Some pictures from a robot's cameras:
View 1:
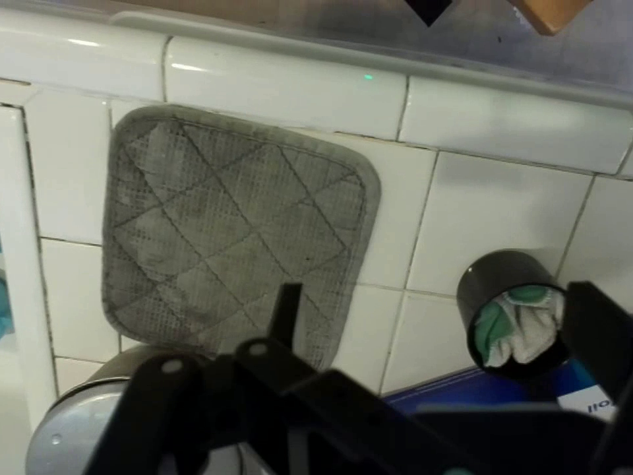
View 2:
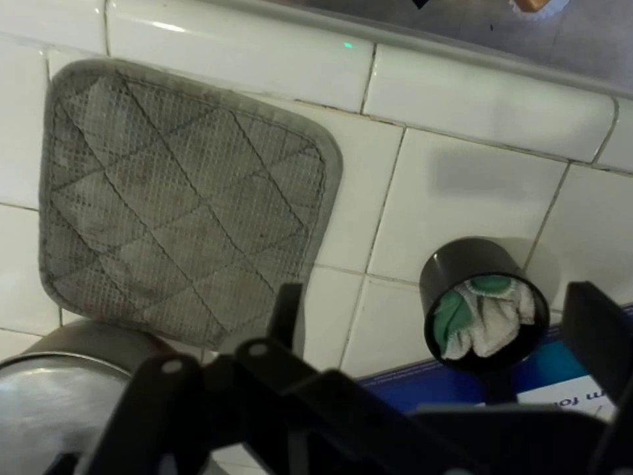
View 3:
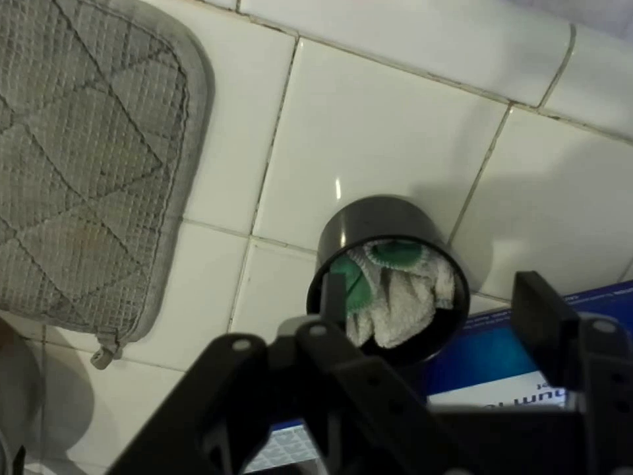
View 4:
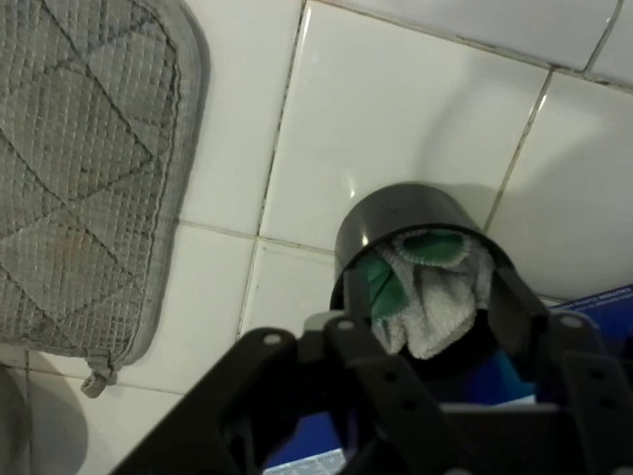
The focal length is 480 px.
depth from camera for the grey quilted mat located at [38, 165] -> 231 mm
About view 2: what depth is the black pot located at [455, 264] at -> 323 mm
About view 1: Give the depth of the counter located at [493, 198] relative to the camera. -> 345 mm
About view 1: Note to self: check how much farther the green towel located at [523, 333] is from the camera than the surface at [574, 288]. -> 197 mm
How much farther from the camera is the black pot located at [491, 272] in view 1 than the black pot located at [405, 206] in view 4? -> 134 mm
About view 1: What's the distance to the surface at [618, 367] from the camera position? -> 124 mm
